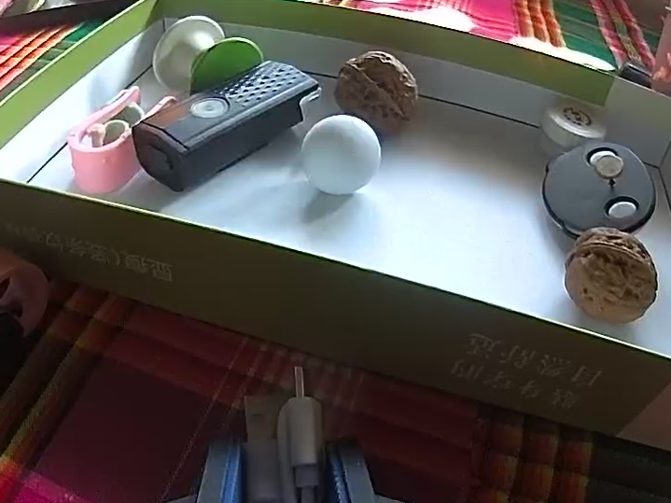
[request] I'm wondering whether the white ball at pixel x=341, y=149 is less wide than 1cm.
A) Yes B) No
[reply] B)
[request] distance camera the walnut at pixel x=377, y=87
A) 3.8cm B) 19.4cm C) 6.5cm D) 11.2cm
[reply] B)
